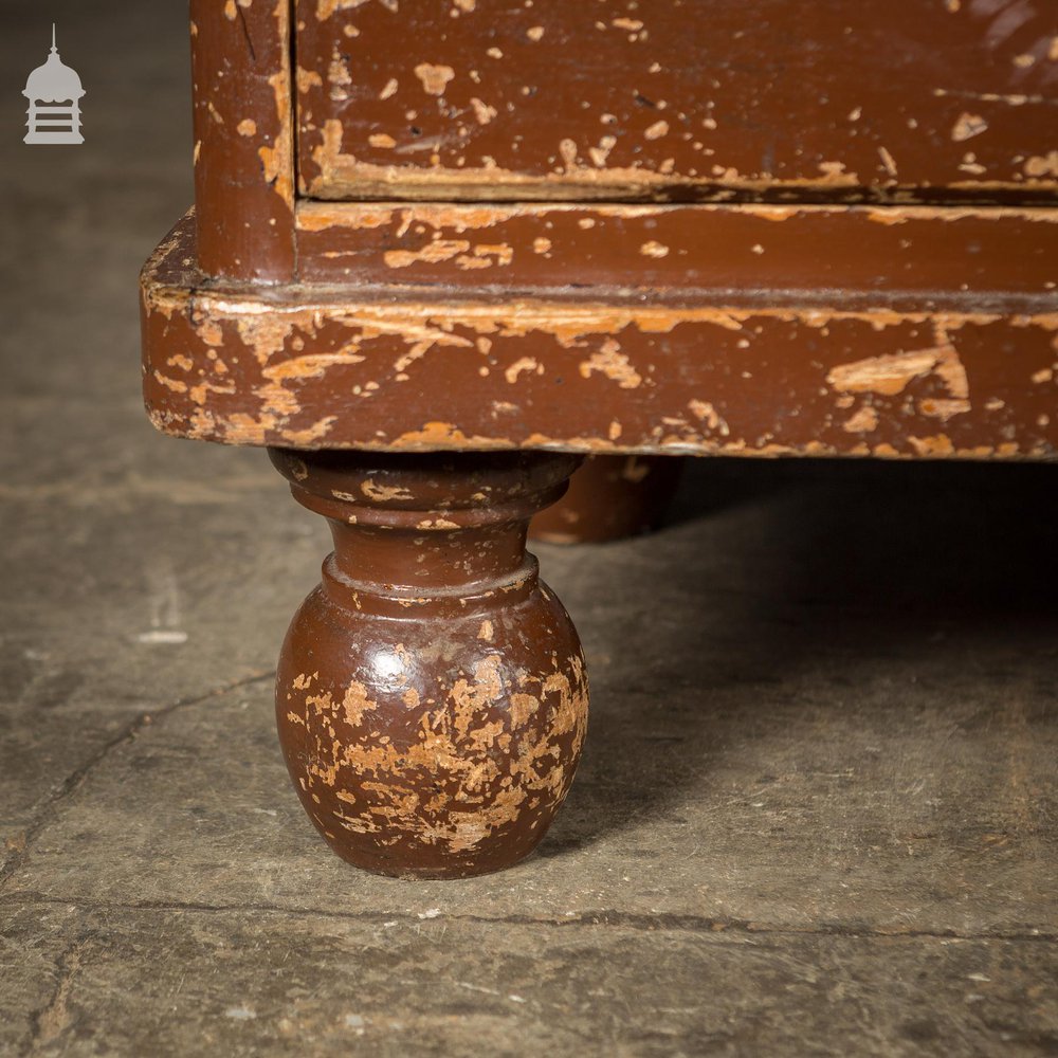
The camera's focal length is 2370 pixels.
Q1. Do you know how wide the bulbous wooden foot at pixel (429, 662) is?
A1. 9.0 centimetres

Q2. What distance separates the bulbous wooden foot at pixel (429, 662) from the camera?
A2. 69.9 centimetres

